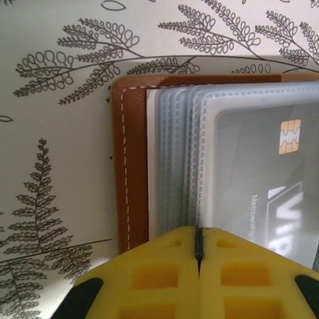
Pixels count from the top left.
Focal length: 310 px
<question>the sleeves at (175, 154) less than 60 mm from the end effector fingertips
Answer in JSON.</question>
<answer>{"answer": true}</answer>
